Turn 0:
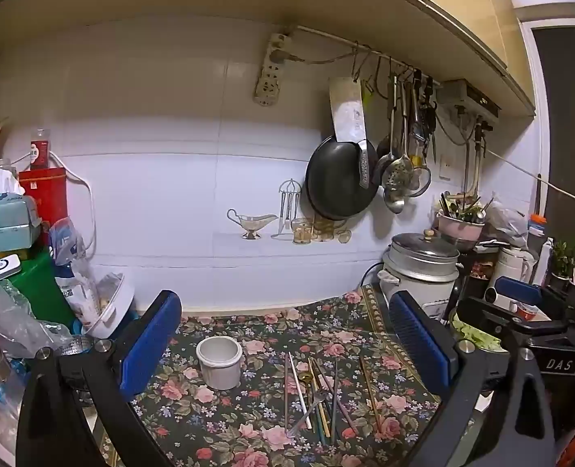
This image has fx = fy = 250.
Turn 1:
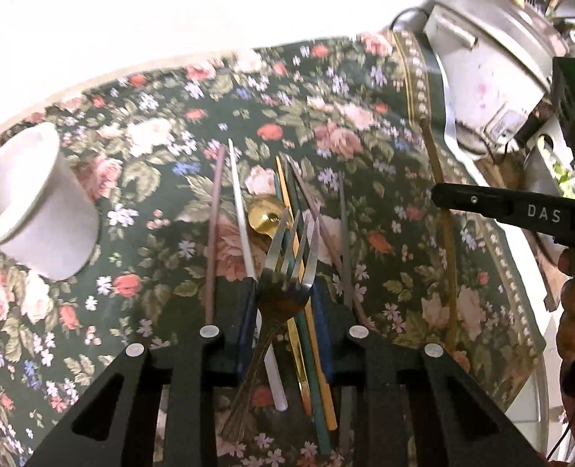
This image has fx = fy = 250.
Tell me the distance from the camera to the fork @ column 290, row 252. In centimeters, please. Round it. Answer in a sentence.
Looking through the camera, the fork @ column 290, row 252 is about 13 cm away.

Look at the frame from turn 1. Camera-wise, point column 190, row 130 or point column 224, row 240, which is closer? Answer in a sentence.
Of point column 190, row 130 and point column 224, row 240, nearest the camera position is point column 224, row 240.

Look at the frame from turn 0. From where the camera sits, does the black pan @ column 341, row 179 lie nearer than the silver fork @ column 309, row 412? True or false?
False

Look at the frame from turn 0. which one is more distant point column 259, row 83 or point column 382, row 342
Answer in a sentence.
Ranking point column 259, row 83 and point column 382, row 342 by depth, the farther comes out as point column 382, row 342.

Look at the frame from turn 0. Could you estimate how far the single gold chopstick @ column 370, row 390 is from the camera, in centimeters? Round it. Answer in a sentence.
From where the picture was taken, the single gold chopstick @ column 370, row 390 is about 45 cm away.

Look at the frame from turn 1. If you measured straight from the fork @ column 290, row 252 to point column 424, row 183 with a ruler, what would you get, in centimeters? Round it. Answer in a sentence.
A string stretched from the fork @ column 290, row 252 to point column 424, row 183 would measure 22 cm.

